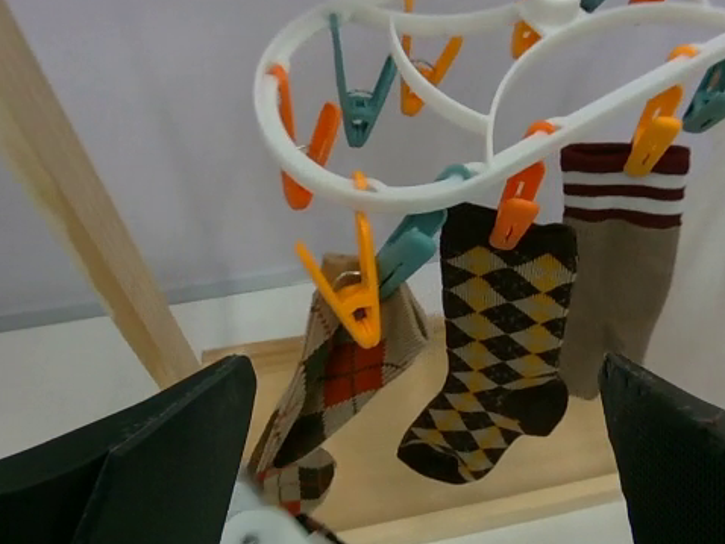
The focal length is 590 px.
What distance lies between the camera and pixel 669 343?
58.9cm

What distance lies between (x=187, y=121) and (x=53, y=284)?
0.300 meters

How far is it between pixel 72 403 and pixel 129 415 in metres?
0.672

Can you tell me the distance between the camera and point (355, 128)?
326 mm

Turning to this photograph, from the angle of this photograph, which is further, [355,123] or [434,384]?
[434,384]

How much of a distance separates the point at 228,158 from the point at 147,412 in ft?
1.880

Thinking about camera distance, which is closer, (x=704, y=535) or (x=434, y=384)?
(x=704, y=535)

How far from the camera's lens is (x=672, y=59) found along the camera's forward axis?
260 millimetres

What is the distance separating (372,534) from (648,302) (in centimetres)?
33.4

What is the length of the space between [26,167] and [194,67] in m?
0.324

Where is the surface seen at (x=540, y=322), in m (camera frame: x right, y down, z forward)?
(0.105, 0.030, 0.340)

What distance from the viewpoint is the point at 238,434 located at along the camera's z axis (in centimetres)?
14.1

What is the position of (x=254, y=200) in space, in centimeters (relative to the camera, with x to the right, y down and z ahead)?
(-12.4, -8.2, 70.5)

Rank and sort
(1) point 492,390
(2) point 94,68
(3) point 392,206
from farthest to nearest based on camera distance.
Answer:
(2) point 94,68
(1) point 492,390
(3) point 392,206

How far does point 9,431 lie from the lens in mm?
682

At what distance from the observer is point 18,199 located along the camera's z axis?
65.2cm

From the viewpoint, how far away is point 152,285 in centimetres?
40.8

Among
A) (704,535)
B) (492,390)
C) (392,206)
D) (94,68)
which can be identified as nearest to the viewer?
(704,535)

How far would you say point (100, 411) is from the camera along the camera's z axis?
2.269ft

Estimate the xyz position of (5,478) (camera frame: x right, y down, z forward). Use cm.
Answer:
(-4.5, 2.6, 7.7)

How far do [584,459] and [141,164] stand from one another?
22.36 inches

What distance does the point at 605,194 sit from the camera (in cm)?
33.5

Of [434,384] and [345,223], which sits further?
[345,223]
